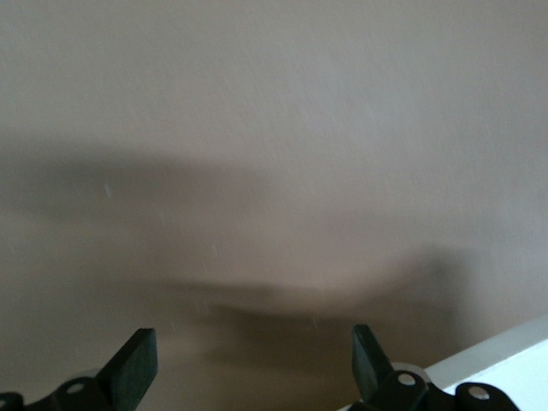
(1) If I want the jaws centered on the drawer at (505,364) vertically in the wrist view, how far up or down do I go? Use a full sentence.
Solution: According to the wrist camera, the drawer at (505,364) sits relative to the claw's center line at 1.4 centimetres down.
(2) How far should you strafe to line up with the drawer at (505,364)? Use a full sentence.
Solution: Measured left/right from the fingertips, the drawer at (505,364) sits 12.4 centimetres to the right.
